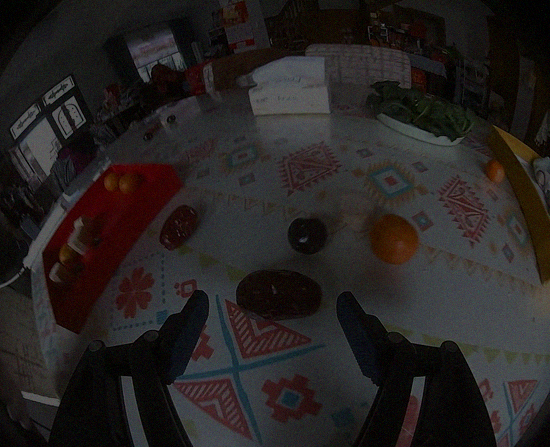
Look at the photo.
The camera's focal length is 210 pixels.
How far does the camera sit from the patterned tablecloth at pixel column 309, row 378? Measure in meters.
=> The depth is 0.104 meters.
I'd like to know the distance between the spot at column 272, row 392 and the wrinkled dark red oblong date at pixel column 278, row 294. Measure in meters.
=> Looks like 0.063 meters.
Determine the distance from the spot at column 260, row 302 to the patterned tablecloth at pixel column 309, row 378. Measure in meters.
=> Close to 0.057 meters.
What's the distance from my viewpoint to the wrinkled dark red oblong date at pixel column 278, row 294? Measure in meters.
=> Depth: 0.113 meters.
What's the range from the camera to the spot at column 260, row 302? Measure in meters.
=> Estimated at 0.114 meters.
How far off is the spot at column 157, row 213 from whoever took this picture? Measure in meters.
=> The spot at column 157, row 213 sits about 0.227 meters away.
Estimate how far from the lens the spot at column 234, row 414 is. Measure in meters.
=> The spot at column 234, row 414 sits about 0.096 meters away.
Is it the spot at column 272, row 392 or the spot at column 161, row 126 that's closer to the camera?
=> It looks like the spot at column 272, row 392 is nearer.
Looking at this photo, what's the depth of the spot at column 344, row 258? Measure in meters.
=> It's roughly 0.149 meters from the lens.
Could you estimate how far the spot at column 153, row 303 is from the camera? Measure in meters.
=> It's 0.155 meters away.
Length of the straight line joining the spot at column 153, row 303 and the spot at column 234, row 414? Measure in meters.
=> It's about 0.112 meters.
